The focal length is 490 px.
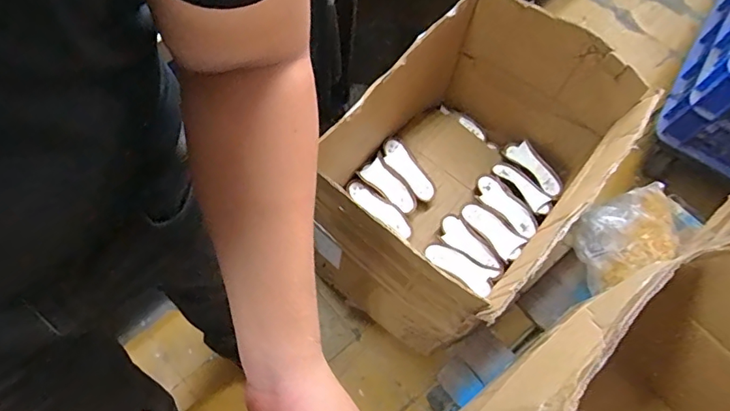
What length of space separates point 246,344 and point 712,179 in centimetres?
151.5

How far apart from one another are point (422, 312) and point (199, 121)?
757 mm

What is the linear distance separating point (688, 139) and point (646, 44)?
616mm

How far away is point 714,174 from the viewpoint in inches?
57.48

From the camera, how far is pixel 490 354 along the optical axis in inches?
39.68

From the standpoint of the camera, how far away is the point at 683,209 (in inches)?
48.32

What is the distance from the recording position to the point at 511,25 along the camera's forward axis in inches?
47.19

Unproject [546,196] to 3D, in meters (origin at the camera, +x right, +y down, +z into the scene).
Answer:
(0.470, -0.024, 1.359)

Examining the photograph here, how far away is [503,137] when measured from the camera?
1.499 meters

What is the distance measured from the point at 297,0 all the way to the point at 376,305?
2.858ft

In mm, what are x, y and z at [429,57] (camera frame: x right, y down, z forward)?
(165, -393, 1337)

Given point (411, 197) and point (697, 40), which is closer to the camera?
point (411, 197)

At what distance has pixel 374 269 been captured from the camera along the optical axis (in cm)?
101.8

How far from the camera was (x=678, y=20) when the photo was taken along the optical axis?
6.020 ft

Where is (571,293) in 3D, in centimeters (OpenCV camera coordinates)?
(41.8, 18.3, 106.1)

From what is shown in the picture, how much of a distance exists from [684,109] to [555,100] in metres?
0.355

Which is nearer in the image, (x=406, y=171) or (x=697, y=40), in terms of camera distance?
(x=406, y=171)

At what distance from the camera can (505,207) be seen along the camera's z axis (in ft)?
4.379

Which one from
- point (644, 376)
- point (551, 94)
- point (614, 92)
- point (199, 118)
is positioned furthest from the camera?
point (551, 94)

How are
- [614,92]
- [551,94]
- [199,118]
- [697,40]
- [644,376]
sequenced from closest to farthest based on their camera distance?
[199,118], [644,376], [614,92], [551,94], [697,40]

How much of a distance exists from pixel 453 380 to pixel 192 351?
0.674 meters

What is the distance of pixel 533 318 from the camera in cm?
107.2

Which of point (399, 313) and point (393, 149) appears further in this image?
point (393, 149)
